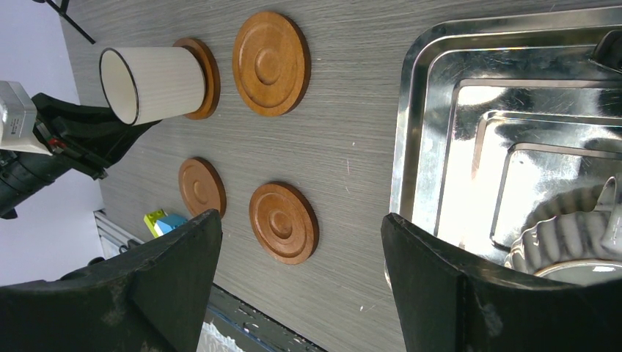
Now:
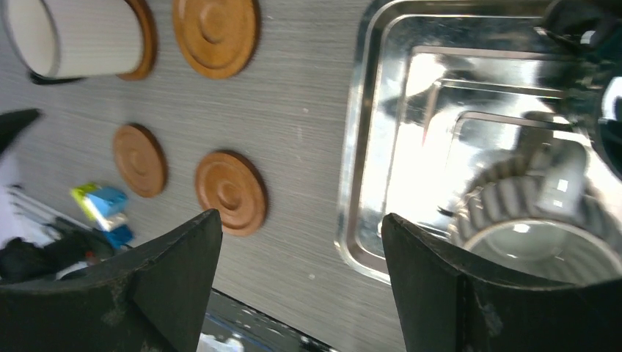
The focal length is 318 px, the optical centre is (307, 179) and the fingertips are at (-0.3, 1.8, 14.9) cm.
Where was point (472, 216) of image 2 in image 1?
[528, 253]
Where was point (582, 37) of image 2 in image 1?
out of view
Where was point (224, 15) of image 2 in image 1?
[277, 60]
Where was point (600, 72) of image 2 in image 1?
out of view
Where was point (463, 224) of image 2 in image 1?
[519, 261]
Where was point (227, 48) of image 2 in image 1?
[280, 88]
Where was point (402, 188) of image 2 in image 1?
[454, 220]
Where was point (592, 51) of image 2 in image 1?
out of view
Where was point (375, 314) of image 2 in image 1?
out of view
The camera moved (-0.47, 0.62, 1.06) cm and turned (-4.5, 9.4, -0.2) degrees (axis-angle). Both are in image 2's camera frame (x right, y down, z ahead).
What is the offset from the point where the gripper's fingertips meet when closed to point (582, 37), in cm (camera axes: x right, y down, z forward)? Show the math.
Same point in image 1: out of view, so can't triangulate
Depth by eye ≈ 14.7 cm
Right of the camera ≈ 12.9 cm
Down from the camera ≈ -6.7 cm
Offset = (right, down, depth) - fingertips = (12.9, -6.7, 14.7) - (-0.3, 1.8, 14.9) = (13.2, -8.5, -0.2) cm
Between the fingers? no
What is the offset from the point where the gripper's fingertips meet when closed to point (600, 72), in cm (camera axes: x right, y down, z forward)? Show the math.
Same point in image 1: out of view, so can't triangulate
Depth by eye ≈ 14.3 cm
Right of the camera ≈ 13.3 cm
Down from the camera ≈ -4.9 cm
Offset = (right, down, depth) - fingertips = (13.3, -4.9, 14.3) - (-0.3, 1.8, 14.9) = (13.6, -6.7, -0.6) cm
Between the fingers? no
